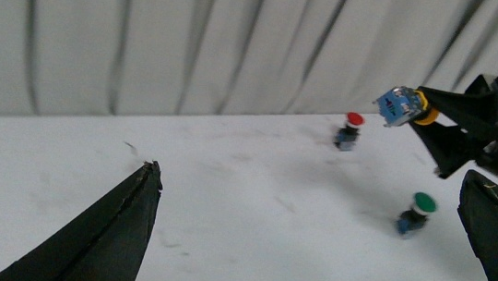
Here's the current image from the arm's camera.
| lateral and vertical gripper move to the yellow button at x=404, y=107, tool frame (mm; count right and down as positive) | 119, 125 |
